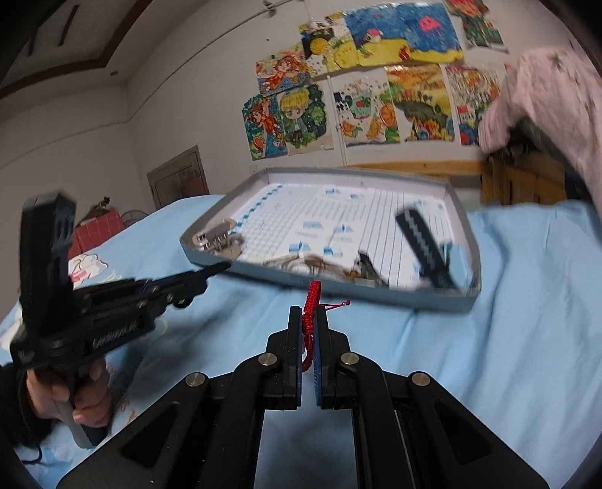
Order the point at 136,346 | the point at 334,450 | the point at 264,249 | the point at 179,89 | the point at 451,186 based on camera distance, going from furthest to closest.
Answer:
the point at 179,89 > the point at 451,186 > the point at 264,249 > the point at 136,346 > the point at 334,450

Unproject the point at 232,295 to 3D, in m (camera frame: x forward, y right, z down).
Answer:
(0.241, -0.074, 0.054)

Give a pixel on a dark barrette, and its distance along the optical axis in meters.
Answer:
(426, 247), 0.144 meters

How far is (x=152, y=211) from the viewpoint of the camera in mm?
2124

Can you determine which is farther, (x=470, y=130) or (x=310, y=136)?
(x=310, y=136)

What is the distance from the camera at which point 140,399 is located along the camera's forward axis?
128 millimetres

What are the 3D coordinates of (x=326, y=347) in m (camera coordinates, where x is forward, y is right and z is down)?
(0.083, 0.010, 0.039)

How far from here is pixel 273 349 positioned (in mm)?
84

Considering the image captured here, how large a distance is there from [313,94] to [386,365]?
1166 mm

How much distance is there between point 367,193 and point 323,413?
1.093 ft

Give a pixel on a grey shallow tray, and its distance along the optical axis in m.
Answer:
(399,295), 0.177 m

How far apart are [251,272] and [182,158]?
5.744 ft

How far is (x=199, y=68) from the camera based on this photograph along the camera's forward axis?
3.818 ft

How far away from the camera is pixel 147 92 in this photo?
4.877ft

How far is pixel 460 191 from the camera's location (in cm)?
82.7

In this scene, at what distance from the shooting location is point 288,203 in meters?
0.368

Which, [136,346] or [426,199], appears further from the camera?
[426,199]

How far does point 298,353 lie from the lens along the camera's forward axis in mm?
81

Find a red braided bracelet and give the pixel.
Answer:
(311, 297)

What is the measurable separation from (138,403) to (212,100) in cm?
160.8
